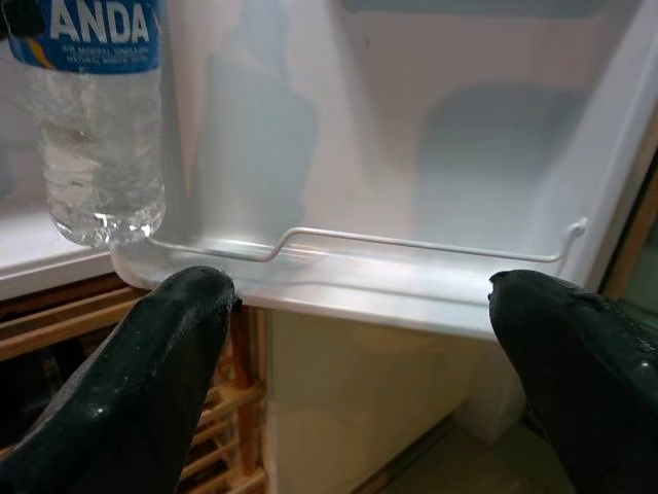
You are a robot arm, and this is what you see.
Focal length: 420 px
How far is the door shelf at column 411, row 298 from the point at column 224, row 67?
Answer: 182 millimeters
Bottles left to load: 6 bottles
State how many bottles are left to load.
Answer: 6 bottles
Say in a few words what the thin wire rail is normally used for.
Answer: Keeping items from falling off
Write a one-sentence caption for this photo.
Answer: A robot's black gripper fingers reach toward a white shelf with a thin wire rail, with a bottle of water at the upper left.
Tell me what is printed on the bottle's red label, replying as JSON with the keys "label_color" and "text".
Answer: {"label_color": "blue, not red", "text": "ANDA"}
